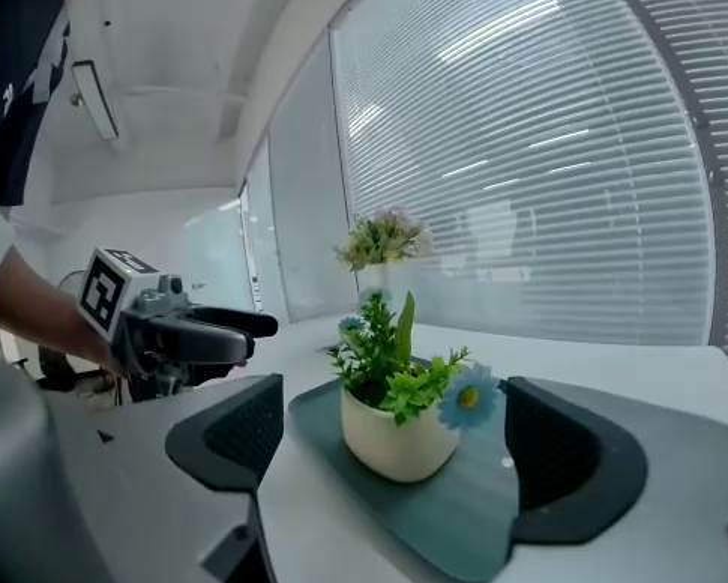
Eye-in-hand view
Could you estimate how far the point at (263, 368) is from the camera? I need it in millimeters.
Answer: Roughly 517 mm from the viewpoint.
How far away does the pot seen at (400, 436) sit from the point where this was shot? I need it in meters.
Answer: Estimated at 0.184 m.
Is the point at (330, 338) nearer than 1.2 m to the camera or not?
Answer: yes
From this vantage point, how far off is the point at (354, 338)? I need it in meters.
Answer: 0.242 m or so.
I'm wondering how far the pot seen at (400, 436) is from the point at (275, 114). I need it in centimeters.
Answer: About 215.7 cm, straight-line.
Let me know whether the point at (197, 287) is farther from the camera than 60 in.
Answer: yes
